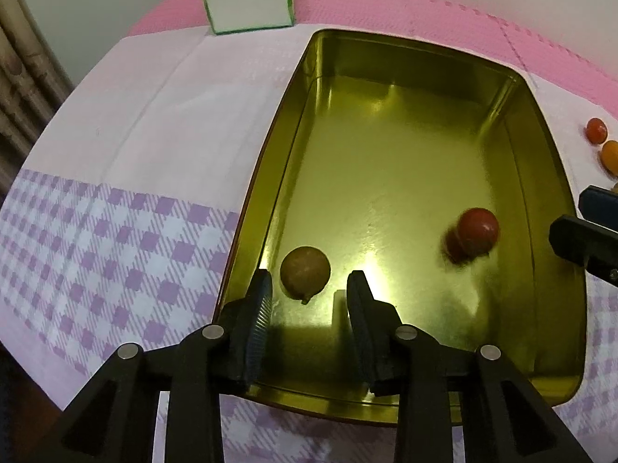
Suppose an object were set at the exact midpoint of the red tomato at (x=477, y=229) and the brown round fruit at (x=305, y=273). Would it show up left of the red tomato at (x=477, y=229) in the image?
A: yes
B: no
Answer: A
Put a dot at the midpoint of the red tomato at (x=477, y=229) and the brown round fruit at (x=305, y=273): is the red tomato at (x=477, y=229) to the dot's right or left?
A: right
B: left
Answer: A
